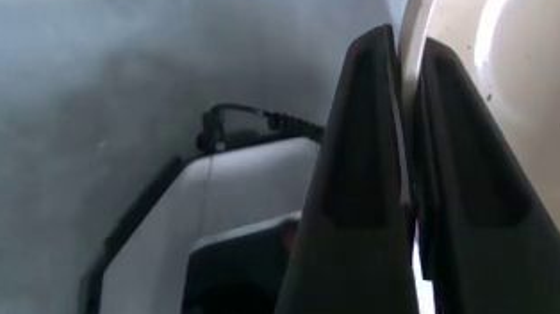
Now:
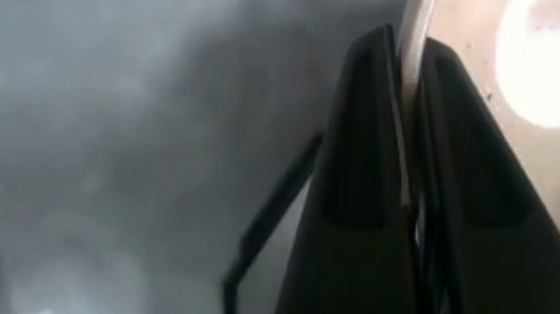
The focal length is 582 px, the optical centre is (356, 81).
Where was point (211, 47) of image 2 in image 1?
[69, 91]
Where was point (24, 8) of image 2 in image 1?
out of view
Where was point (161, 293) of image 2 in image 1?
out of view
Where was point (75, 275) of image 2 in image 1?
out of view
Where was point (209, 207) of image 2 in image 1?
[52, 231]
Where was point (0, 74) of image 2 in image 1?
out of view
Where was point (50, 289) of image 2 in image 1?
out of view
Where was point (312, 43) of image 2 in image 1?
[157, 94]
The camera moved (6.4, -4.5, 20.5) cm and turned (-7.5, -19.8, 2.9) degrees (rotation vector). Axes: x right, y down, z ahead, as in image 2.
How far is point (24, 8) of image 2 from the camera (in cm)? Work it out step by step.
Same point in image 1: out of view, so can't triangulate
Estimated depth ≈ 62.8 cm
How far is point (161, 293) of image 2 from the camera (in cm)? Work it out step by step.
Same point in image 1: out of view, so can't triangulate
Estimated depth ≈ 68.8 cm
